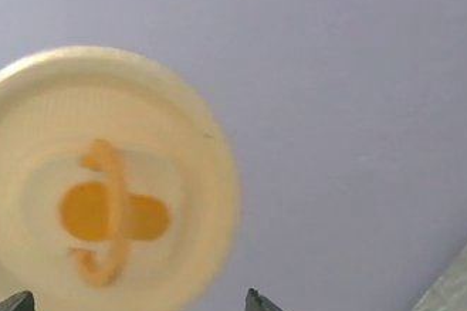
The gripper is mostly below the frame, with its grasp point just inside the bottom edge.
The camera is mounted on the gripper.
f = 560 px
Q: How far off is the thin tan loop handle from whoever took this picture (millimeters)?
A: 204 millimeters.
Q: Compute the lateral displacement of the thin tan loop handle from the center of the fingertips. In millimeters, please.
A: 16 millimeters to the left.
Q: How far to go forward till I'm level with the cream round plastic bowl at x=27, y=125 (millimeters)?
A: 78 millimeters.
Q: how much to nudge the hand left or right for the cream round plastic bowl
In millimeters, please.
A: 42 millimeters to the left.
